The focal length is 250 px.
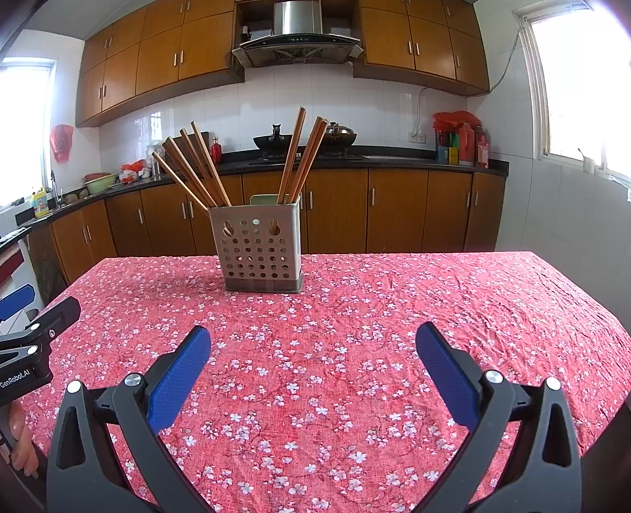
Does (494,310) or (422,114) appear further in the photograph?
(422,114)

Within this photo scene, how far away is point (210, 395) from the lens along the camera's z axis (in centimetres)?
21.1

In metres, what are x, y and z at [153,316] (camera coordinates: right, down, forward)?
(-0.255, 0.096, 0.321)

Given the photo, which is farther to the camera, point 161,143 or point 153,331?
point 161,143

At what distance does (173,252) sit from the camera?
1559 mm

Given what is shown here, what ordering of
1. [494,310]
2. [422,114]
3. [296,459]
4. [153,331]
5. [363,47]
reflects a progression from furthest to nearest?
[422,114]
[363,47]
[494,310]
[153,331]
[296,459]

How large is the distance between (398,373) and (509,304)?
26.1cm

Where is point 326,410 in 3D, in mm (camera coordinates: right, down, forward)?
(10, 145, 202)

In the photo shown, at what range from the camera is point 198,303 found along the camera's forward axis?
1.191ft

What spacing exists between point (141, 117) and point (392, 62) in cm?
219.1

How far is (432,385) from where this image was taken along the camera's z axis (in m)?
0.214

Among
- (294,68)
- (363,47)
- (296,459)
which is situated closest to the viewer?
(296,459)

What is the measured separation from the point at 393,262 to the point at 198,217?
4.493 feet

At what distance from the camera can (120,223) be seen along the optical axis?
1433 millimetres

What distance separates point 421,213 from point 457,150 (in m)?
0.749

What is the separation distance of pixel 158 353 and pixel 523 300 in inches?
23.41

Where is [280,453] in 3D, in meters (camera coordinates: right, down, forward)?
(-0.029, 0.166, 0.159)

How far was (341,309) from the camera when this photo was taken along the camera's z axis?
35.2 centimetres

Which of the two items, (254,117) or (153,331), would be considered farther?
(254,117)

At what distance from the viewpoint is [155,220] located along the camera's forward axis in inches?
56.99

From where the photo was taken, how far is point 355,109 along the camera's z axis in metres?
1.759

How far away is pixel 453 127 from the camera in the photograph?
1619 mm

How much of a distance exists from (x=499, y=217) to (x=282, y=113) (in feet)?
6.454
